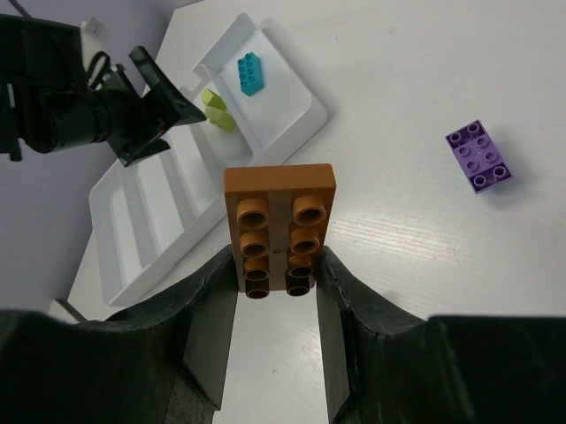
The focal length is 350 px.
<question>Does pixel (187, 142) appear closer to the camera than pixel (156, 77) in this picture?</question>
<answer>No.</answer>
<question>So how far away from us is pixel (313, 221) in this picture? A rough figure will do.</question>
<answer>Approx. 0.11 metres.</answer>
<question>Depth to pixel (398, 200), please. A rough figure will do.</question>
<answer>Approx. 0.37 metres.</answer>
